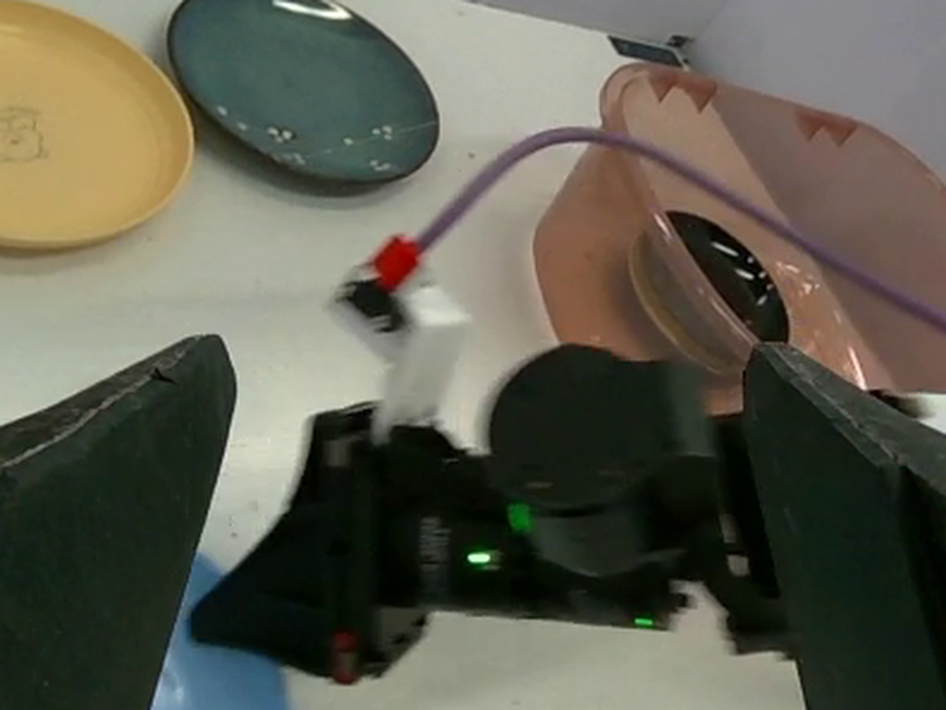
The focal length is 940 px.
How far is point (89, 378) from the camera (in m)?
0.494
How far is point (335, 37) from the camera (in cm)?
76.6
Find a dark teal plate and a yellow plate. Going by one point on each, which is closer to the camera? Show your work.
Dark teal plate: pixel (299, 77), depth ≈ 72.5 cm
Yellow plate: pixel (1, 115), depth ≈ 56.3 cm
Compare the depths: 56.3 < 72.5
Closer: yellow plate
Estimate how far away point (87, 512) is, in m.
0.103
